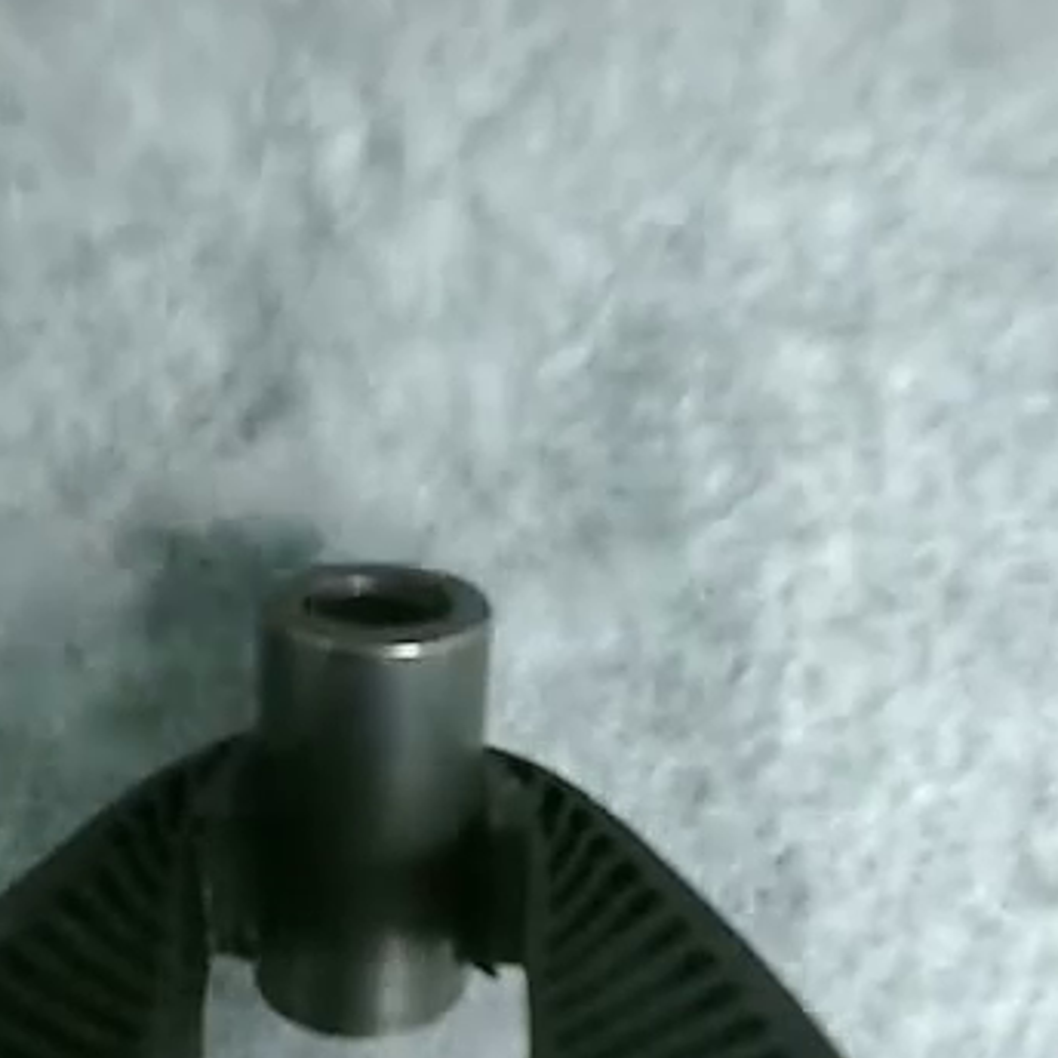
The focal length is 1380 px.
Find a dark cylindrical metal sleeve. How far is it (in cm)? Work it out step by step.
Location: (364, 779)
Edges: (358, 1035), (375, 568)
Size in pixels = √((375 − 358)² + (1035 − 568)²) = 467 px
Physical size ≈ 3.8 cm
Depth = focal length × physical size ÷ size in pixels = 1380 × 3.8 ÷ 467 = 11.2 cm
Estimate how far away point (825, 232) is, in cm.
13.3
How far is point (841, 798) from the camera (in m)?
0.13
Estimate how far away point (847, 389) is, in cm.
13.3
